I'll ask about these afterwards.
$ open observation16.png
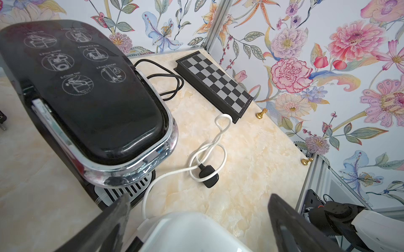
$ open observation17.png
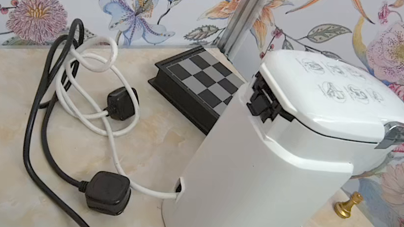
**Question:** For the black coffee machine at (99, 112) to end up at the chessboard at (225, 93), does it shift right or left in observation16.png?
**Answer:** Right.

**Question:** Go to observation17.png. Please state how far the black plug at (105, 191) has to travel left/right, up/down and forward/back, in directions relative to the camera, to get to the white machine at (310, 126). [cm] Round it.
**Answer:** 18 centimetres to the right, 7 centimetres up, 10 centimetres back.

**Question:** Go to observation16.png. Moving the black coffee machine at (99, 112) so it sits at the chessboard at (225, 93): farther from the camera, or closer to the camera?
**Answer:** Farther.

